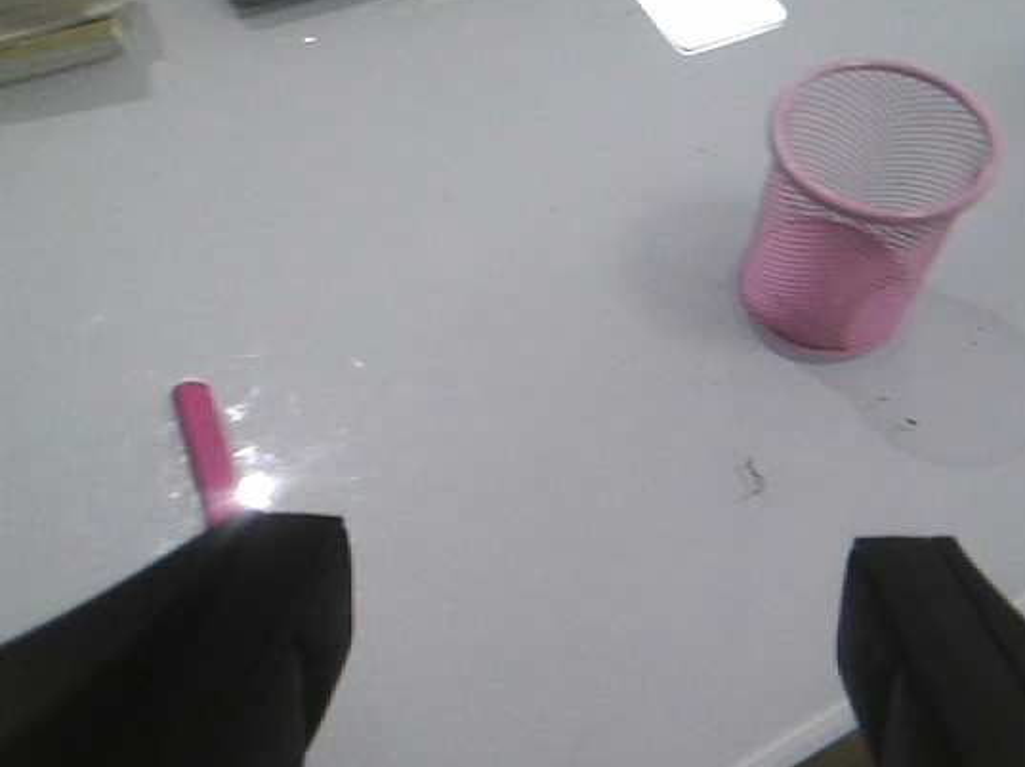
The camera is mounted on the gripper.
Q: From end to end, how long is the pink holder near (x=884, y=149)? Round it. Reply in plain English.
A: I'd put the pink holder near (x=884, y=149) at 13 cm.
